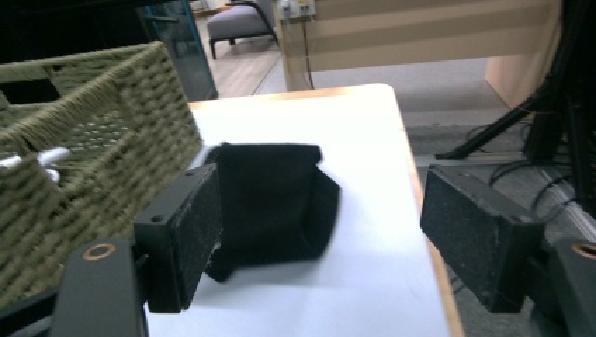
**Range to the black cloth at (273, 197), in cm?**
19.4cm.

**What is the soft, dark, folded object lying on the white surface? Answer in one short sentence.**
It is a black cloth.

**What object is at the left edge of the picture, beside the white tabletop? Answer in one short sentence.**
It is a woven basket.

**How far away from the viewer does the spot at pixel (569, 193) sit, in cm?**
105.1cm.

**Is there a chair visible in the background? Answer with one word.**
Yes

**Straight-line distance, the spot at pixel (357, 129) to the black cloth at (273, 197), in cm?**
17.0cm.

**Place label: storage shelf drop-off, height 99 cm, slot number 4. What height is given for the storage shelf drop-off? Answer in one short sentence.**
The height given is 99 cm.

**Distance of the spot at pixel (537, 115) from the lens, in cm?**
113.5cm.

